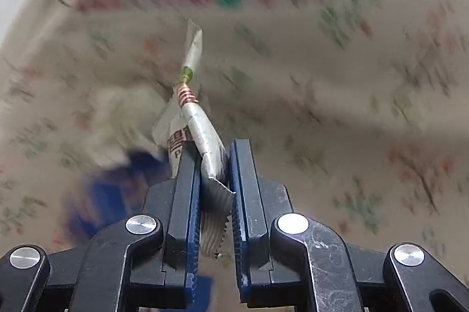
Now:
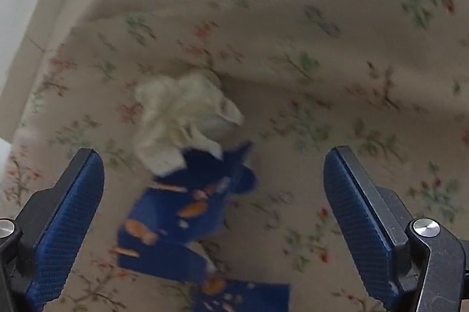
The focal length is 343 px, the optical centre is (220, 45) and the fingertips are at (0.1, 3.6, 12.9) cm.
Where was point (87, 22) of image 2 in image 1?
[55, 35]
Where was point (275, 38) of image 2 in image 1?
[211, 53]
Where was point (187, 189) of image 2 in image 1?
[129, 185]
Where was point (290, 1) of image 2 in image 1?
[224, 21]
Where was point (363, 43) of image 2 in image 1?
[288, 60]
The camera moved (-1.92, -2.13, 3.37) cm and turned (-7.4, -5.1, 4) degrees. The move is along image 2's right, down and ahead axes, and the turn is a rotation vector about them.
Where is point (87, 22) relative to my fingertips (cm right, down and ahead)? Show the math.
In image 1: (55, 35)
Lens distortion: large, but it has little effect on this depth
Corrected for the turn = (55, 35) rotated by (7.4, 5.1, -4) degrees = (88, 2)
Shift in y = 2 − 22 = -20 px
Pixels from centre = 2 − 45 = -43 px
Depth = (focal length × move down − pixels from centre × move ahead) ÷ shift = (343 × (-2.13) − (-43) × 3.37) ÷ (-20) = (-730.59 − (-144.91)) ÷ (-20) = -585.68 ÷ (-20) = 29.3 cm
Right of the camera ≈ -12.0 cm
Down from the camera ≈ -2.1 cm
From the fingertips = (right, down, depth) − fingertips = (-12.0, -2.1, 29.3) − (0.1, 3.6, 12.9) = (-12.1, -5.7, 16.4) cm
Between the fingers? no
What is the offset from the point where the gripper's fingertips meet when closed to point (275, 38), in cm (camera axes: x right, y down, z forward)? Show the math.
In image 1: (211, 53)
Lens distortion: small
Corrected for the turn = (211, 53) rotated by (7.4, 5.1, -4) degrees = (241, 8)
Shift in x = 241 − 275 = -34 px
Pixels from centre = 241 − 220 = 21 px
Depth = (focal length × move right − pixels from centre × move ahead) ÷ shift = (343 × (-1.92) − 21 × 3.37) ÷ (-34) = (-658.56 − 70.77) ÷ (-34) = -729.33 ÷ (-34) = 21.5 cm
Right of the camera = (x − centre x) × depth ÷ focal length = (275 − 220) × 21.5 ÷ 343 = 3.4 cm
Down from the camera = (y − centre y) × depth ÷ focal length = (38 − 45) × 21.5 ÷ 343 = -0.4 cm
From the fingertips = (right, down, depth) − fingertips = (3.4, -0.4, 21.5) − (0.1, 3.6, 12.9) = (3.3, -4.0, 8.6) cm
Between the fingers? no
